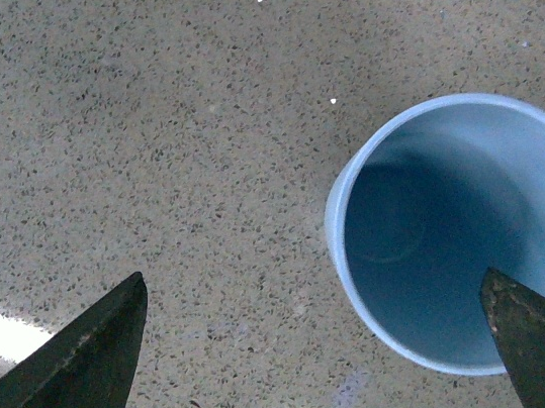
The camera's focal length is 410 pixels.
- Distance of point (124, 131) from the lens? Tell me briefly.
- I'd say 21 centimeters.
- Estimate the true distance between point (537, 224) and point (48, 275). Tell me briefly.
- I get 22 centimeters.
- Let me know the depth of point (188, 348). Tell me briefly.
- 21 centimeters.
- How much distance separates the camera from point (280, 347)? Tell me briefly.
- I'd say 21 centimeters.
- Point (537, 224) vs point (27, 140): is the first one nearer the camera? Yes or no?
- Yes.
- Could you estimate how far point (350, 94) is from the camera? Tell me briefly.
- It's 22 centimeters away.
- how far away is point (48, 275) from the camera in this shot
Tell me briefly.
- 21 centimeters.
